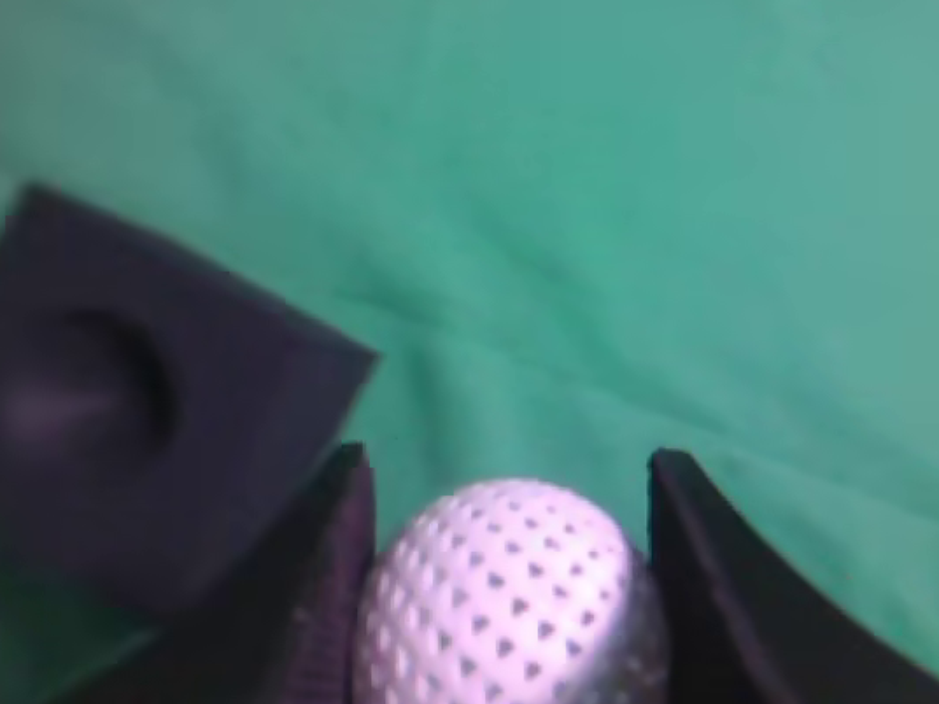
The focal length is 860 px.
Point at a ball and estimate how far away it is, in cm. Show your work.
Pixel: (512, 606)
Endpoints: (363, 599), (659, 599)
Span in pixels = 659 − 363 = 296 px
Real span ≈ 3.4 cm
Depth = focal length × real span / span in pixels = 860 × 3.4 / 296 = 9.9 cm
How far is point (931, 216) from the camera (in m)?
0.29
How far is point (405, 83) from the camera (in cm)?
31.1
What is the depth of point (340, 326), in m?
0.30
